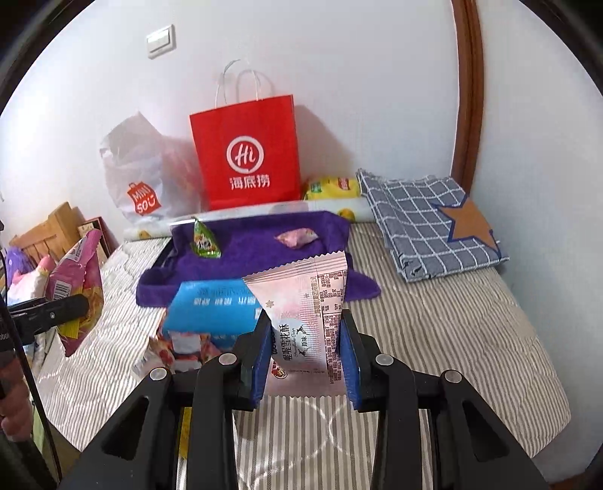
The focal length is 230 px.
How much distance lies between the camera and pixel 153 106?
0.431 m

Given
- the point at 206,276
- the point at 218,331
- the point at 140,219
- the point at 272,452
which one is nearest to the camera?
the point at 272,452

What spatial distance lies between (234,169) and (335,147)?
25.8 cm

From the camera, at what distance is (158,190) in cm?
45.2

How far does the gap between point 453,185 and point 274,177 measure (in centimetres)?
43.2

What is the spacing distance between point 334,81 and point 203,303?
21.14 inches

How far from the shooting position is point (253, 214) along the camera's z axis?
0.470 meters

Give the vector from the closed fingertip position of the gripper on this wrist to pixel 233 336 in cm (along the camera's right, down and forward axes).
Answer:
(-7.6, 4.6, 9.4)

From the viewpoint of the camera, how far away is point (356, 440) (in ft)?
0.559

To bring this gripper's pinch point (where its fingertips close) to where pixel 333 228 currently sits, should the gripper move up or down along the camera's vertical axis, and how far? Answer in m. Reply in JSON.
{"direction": "up", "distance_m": 0.086}

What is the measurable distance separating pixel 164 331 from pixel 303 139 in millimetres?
514

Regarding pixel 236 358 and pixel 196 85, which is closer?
pixel 236 358

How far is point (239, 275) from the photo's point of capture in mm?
370

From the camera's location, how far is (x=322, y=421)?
0.190 metres

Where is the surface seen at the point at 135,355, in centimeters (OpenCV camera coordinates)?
(-24.5, 14.2, 24.6)

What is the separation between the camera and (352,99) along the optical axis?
46.2 cm

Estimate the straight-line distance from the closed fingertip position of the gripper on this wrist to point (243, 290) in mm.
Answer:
155

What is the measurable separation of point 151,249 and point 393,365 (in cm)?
56.4

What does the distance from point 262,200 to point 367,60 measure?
436 mm

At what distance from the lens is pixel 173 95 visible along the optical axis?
1.387 ft

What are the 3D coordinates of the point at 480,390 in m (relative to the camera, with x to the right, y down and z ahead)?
(0.206, 0.158, 0.182)

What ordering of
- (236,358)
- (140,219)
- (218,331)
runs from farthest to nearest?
(140,219) → (218,331) → (236,358)

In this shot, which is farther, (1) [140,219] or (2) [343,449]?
(1) [140,219]

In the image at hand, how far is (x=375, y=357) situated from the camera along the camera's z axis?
7.8 cm

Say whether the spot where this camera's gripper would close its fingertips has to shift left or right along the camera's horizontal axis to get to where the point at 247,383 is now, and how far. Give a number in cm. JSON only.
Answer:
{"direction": "left", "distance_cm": 2.1}

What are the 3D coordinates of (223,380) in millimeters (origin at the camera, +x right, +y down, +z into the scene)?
(-28, 42, 67)

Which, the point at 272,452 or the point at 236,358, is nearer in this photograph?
the point at 236,358
